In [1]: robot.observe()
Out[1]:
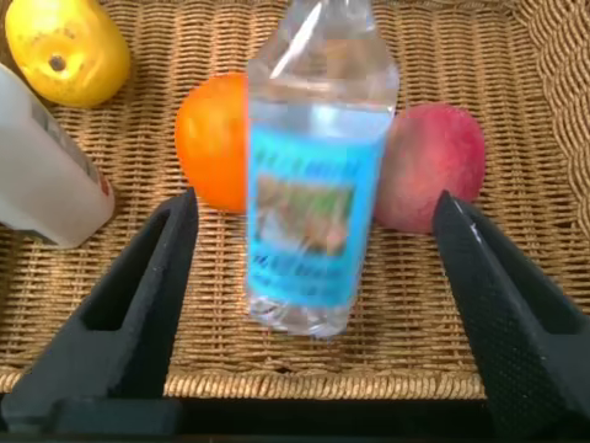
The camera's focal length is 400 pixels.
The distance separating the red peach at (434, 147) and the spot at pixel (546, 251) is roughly 12 centimeters.
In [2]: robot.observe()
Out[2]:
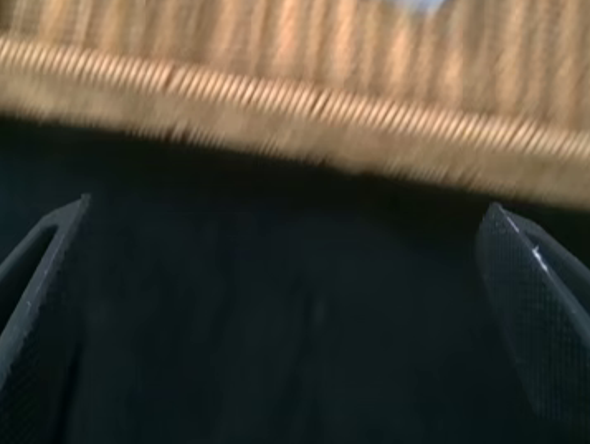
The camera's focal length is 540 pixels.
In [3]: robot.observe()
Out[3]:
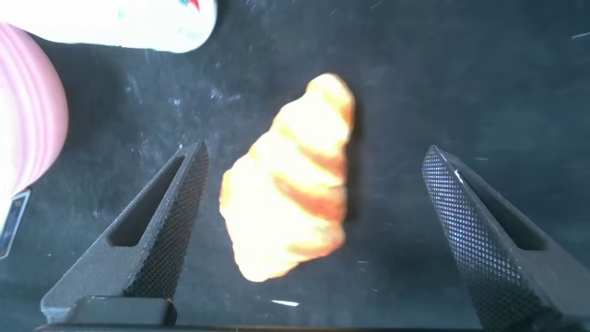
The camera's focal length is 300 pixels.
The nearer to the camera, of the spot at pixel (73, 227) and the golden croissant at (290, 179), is the golden croissant at (290, 179).
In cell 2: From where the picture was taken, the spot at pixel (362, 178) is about 27 centimeters away.
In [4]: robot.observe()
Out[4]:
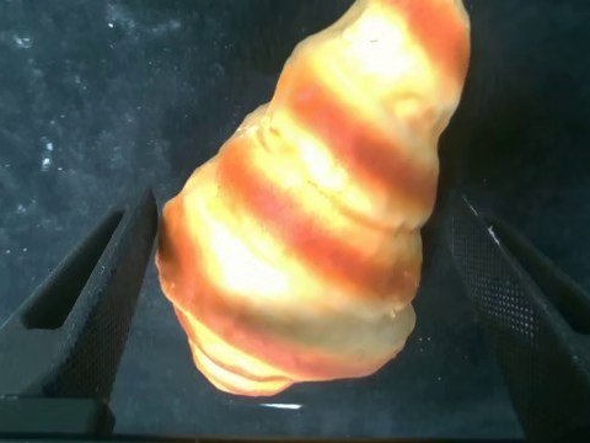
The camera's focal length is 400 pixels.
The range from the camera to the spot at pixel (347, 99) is 9 centimeters.
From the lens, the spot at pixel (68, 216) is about 14 centimeters away.
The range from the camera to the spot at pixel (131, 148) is 13 centimeters.
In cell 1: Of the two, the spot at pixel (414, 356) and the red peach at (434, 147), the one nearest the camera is the red peach at (434, 147).
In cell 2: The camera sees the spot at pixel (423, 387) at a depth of 25 centimeters.
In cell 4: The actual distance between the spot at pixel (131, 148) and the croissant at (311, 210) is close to 7 centimeters.
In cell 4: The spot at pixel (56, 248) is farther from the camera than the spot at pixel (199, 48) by 4 centimeters.
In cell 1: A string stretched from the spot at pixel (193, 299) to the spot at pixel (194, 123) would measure 10 centimeters.
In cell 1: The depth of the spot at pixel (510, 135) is 29 centimeters.
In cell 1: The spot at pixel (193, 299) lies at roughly 24 centimeters from the camera.
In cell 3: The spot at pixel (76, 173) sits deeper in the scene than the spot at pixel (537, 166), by 8 centimeters.
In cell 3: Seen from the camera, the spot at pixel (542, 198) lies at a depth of 18 centimeters.
